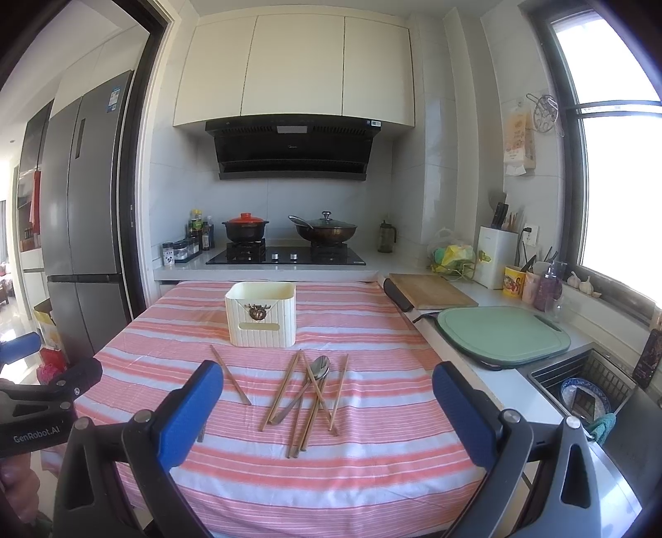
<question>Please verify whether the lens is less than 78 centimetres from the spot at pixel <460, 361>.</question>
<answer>yes</answer>
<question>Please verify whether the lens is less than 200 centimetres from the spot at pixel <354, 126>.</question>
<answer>yes</answer>
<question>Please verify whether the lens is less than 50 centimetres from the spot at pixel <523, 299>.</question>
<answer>no</answer>
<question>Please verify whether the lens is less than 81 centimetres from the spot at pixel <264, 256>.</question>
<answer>no</answer>
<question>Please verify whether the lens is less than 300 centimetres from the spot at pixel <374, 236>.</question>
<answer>yes</answer>
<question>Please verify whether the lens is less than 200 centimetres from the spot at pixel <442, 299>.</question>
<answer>yes</answer>
